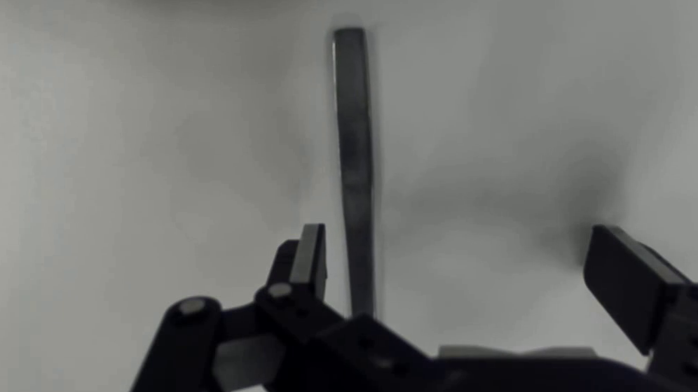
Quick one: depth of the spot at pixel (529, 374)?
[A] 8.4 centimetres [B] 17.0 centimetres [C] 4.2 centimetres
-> A
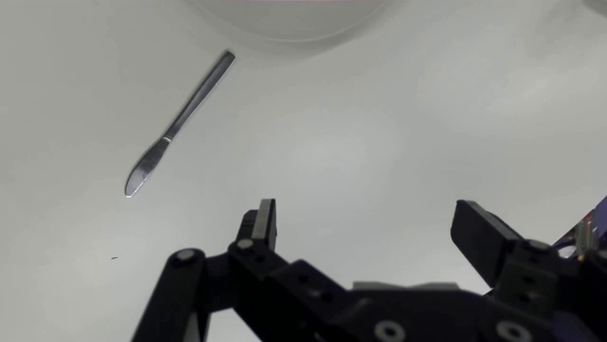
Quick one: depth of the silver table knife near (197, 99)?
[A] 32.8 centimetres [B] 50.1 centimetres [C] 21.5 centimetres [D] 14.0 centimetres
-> A
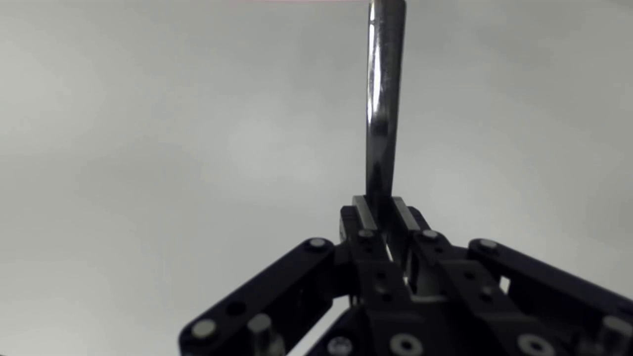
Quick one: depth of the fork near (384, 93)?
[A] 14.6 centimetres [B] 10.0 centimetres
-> A
